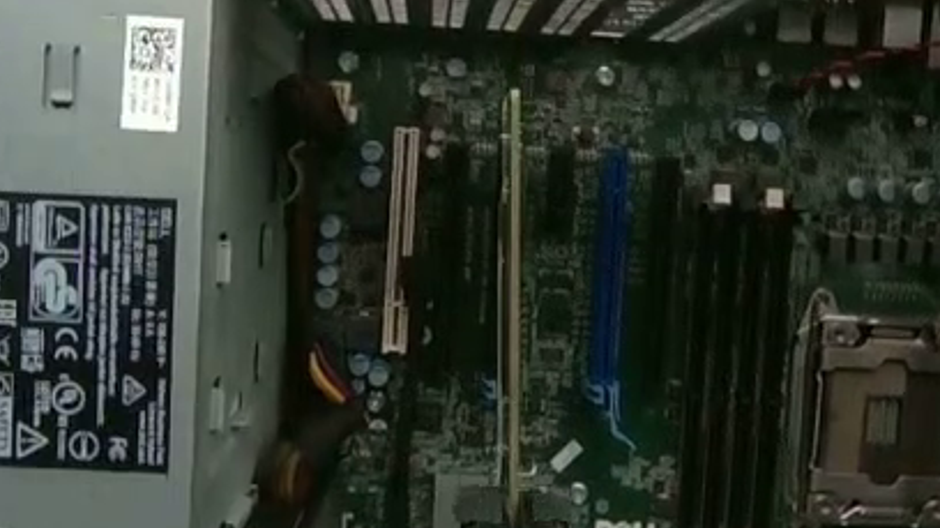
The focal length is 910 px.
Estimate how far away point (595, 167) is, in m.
0.36
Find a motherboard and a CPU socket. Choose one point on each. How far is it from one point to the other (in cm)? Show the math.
Motherboard: at (761, 264), depth ≈ 36.1 cm
CPU socket: at (883, 381), depth ≈ 36.3 cm
Gap across the image ≈ 6.9 cm
Depth gap = 36.3 − 36.1 = 0.2 cm
Total distance = √(gap across the image² + depth gap²) = √(6.9² + 0.2²) = 6.9 cm
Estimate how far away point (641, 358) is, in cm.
36.3
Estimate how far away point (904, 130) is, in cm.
36.2
